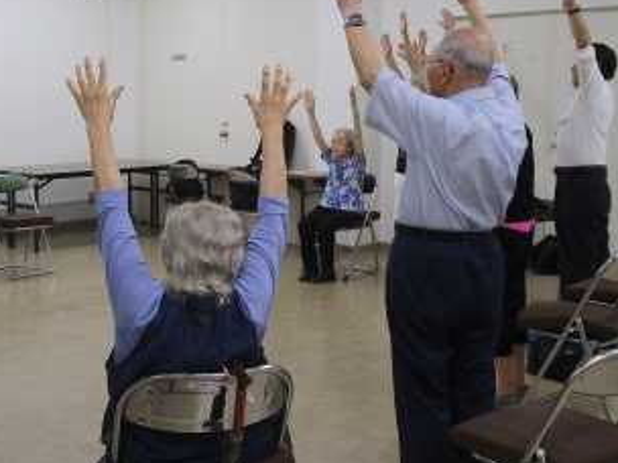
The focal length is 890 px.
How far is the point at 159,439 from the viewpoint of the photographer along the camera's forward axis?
83.4 inches

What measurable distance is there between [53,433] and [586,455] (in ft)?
7.38

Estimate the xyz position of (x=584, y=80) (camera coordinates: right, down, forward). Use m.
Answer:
(1.36, -0.76, 4.52)

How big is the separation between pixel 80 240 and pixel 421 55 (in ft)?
20.3

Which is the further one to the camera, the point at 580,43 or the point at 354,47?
the point at 580,43

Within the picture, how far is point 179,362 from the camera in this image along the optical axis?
2.04 meters

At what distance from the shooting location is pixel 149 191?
974 cm

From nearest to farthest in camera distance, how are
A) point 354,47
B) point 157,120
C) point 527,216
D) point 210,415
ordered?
point 210,415 < point 354,47 < point 527,216 < point 157,120

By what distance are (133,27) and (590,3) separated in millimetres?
5163

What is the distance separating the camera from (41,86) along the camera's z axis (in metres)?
9.18

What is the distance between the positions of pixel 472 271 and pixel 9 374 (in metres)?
2.86

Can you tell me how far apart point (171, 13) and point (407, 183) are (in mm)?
7469

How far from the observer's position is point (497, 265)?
9.17 feet

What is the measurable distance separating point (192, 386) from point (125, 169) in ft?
23.2

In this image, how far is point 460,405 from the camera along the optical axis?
2.93 metres

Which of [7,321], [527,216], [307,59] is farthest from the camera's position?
[307,59]

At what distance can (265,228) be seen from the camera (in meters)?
2.18

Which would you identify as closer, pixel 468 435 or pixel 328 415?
pixel 468 435

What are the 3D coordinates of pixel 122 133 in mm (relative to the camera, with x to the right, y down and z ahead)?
(-2183, -1152, 10201)

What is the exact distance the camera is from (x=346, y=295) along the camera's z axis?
6713mm

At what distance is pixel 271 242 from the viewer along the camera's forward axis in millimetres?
2161

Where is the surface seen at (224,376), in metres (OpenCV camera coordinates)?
(-0.19, 0.31, 1.96)

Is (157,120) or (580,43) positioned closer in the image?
(580,43)
